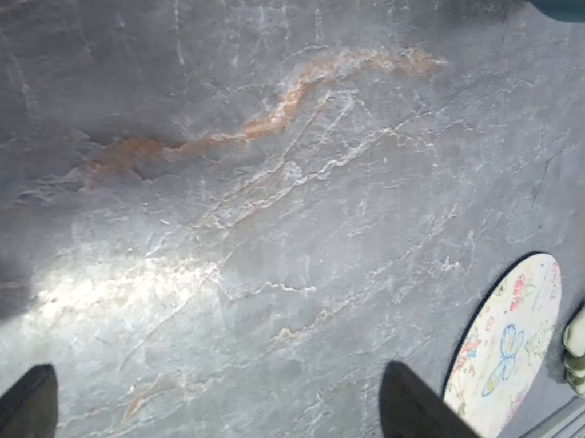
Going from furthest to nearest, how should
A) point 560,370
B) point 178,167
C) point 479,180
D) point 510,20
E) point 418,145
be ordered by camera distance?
point 560,370
point 479,180
point 510,20
point 418,145
point 178,167

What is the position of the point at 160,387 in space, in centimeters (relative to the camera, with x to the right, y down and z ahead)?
(-5.0, 5.9, 14.4)

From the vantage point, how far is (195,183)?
0.127 m

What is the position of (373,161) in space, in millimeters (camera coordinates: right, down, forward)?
(35, -25, 187)

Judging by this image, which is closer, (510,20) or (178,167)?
(178,167)

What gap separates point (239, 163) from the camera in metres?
0.136

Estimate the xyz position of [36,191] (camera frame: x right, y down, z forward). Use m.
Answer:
(-0.070, -0.006, 0.093)

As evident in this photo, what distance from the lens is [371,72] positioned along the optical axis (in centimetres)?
16.8

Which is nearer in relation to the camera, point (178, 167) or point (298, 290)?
point (178, 167)

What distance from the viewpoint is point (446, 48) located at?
0.198 metres

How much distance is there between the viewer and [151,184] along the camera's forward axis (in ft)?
0.379

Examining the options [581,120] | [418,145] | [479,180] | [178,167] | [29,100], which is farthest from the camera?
[581,120]

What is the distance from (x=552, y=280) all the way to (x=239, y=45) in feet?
1.193

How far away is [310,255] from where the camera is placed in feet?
0.581

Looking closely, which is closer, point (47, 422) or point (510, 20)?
point (47, 422)

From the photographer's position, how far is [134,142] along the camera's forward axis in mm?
108

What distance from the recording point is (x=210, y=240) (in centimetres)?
13.8

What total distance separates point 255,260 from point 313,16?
0.089m

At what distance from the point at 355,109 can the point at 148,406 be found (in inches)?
5.38

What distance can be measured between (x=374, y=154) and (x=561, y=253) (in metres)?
0.283

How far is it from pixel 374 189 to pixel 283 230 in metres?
0.055

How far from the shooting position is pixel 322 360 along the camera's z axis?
0.207 meters

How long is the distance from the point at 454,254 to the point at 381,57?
139mm
